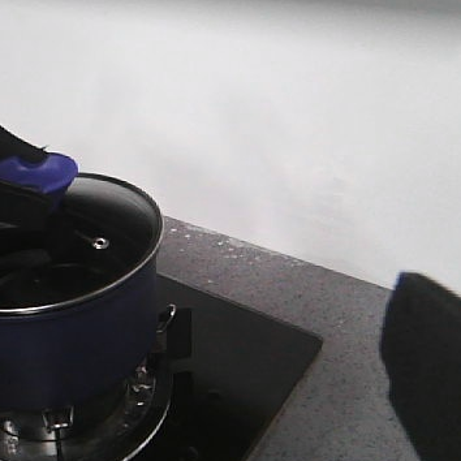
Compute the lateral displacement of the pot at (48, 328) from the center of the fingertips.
left by 5.6 cm

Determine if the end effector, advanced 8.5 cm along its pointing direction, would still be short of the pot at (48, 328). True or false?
true

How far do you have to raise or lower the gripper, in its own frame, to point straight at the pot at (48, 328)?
down by 15.3 cm

